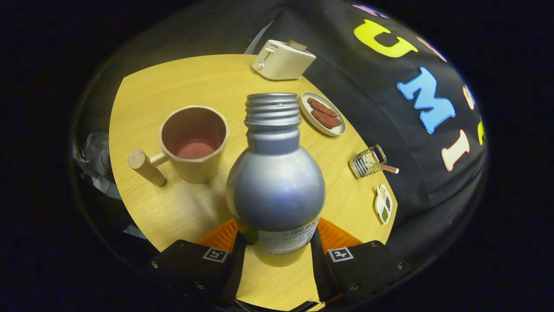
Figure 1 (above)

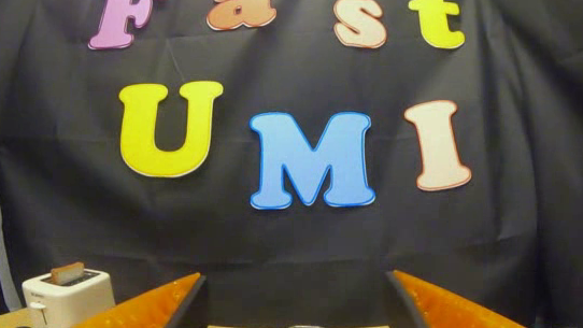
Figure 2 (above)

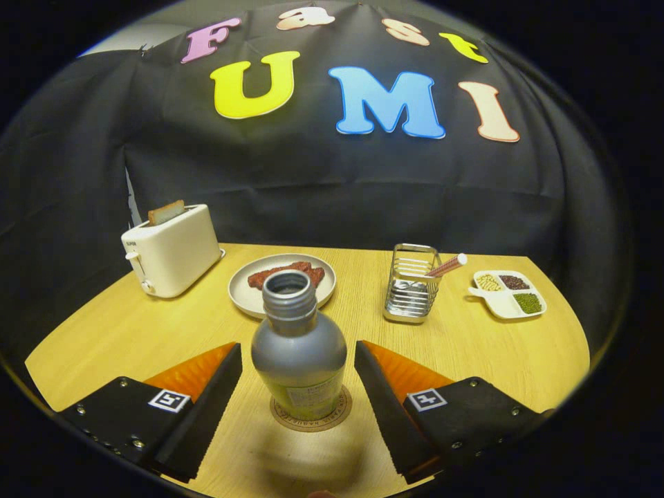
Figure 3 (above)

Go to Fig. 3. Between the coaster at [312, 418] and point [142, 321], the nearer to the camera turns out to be the coaster at [312, 418].
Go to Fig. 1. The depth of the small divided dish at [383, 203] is 405 millimetres.
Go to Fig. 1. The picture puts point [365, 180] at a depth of 429 millimetres.
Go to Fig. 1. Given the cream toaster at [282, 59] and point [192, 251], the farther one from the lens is the cream toaster at [282, 59].
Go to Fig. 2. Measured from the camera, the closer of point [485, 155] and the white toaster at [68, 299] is the white toaster at [68, 299].
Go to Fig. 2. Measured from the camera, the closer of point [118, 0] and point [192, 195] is point [192, 195].
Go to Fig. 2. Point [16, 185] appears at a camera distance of 943 millimetres.
